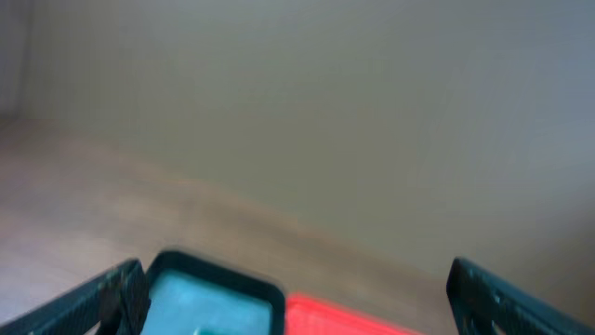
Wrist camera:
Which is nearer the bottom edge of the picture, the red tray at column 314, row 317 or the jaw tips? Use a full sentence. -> The red tray at column 314, row 317 is nearer the bottom of the picture than the jaw tips.
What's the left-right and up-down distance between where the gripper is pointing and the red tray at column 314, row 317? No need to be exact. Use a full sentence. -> In the plane perpendicular to the gripper's axis, the tool must move to align with the red tray by 3 centimetres to the right and 33 centimetres down.
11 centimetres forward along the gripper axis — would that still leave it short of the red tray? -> Yes.
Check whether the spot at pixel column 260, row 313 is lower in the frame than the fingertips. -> Yes.
